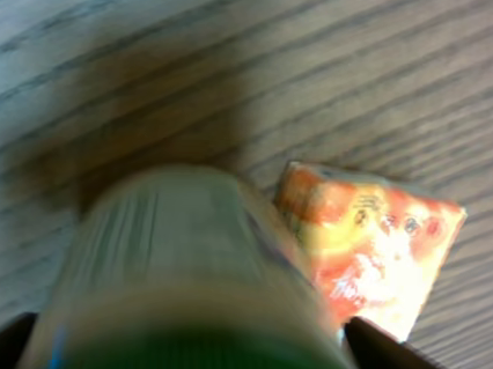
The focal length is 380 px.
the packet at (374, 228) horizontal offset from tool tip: right 2.1 in
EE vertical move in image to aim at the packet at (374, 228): up
